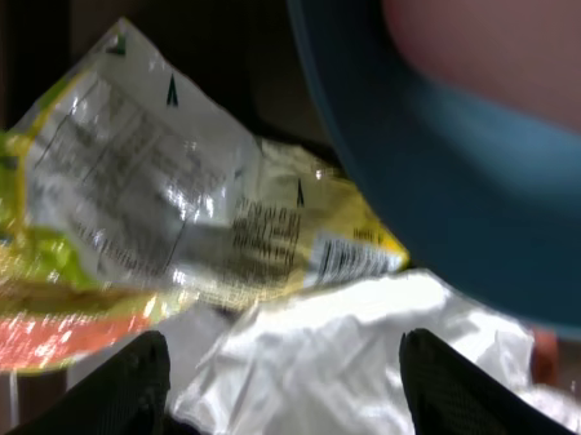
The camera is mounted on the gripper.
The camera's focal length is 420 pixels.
Prompt: What is the two-direction offset between the gripper axis and the dark-blue plate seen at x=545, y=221, in inches? Format: JSON Positive means right and up.
Response: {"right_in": 3.3, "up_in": 0.3}

Prompt: gripper pushed 4 inches where it points... still short of the dark-blue plate? Format: JSON
Response: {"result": false}

